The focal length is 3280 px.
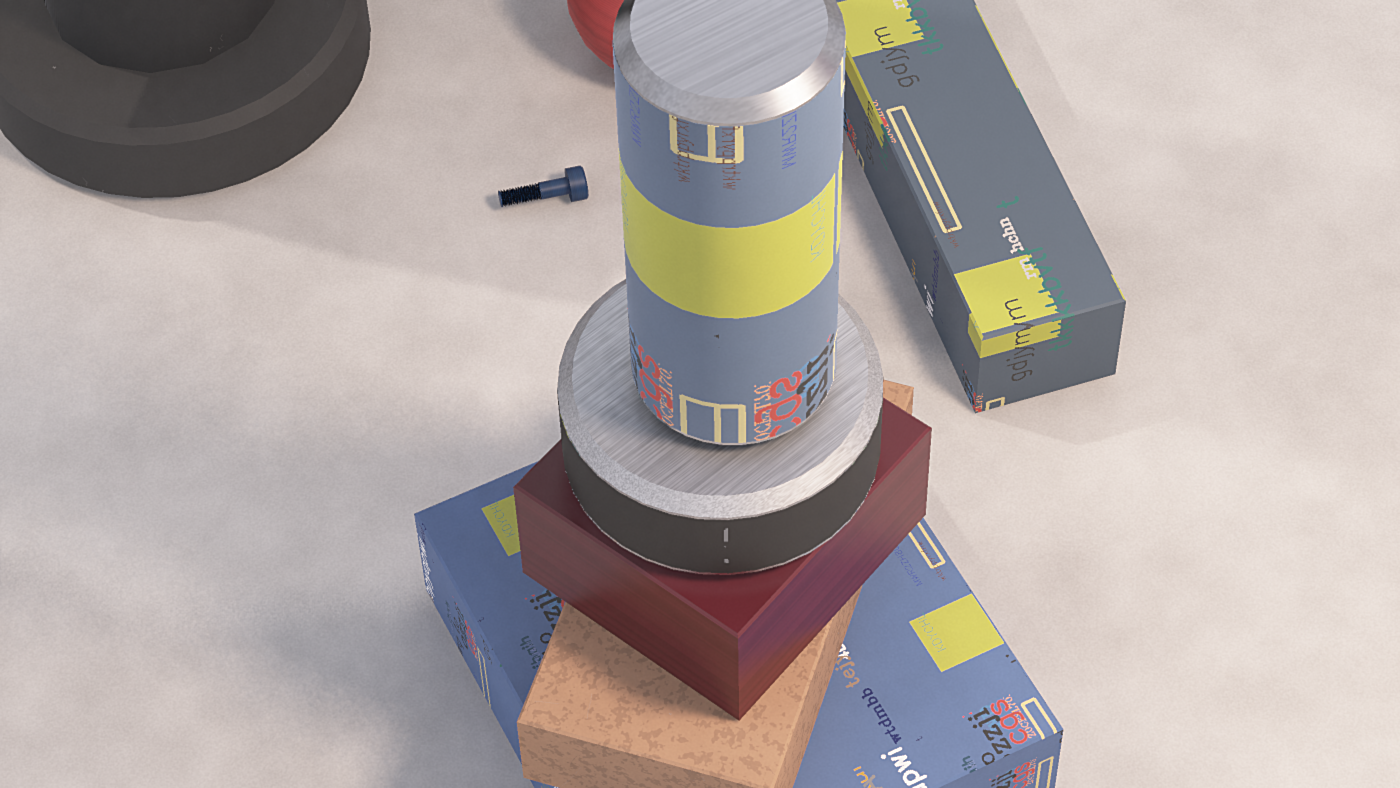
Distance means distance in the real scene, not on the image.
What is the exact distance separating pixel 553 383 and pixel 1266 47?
27.7 cm

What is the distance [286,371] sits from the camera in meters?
1.047

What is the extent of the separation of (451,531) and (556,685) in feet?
0.281

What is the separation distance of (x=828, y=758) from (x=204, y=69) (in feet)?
1.082

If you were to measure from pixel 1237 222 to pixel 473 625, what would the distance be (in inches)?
11.84

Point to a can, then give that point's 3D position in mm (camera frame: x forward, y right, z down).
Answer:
(731, 209), at (757, 7, -42)

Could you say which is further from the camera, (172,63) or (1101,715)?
(172,63)

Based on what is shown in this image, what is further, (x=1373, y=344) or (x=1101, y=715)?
(x=1373, y=344)

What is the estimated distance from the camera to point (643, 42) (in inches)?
29.17

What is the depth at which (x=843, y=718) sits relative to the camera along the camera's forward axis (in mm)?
920

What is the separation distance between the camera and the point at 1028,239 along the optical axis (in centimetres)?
102.3

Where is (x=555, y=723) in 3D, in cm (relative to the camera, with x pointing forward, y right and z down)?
(88.4, -3.9, 8.9)

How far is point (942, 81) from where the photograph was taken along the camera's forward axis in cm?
106.1

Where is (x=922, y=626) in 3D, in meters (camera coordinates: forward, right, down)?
(0.937, 0.063, 0.066)

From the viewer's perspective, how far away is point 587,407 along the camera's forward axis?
0.847 m

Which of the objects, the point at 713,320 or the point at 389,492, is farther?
the point at 389,492

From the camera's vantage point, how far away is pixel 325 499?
40.09 inches

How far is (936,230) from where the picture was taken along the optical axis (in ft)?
3.364
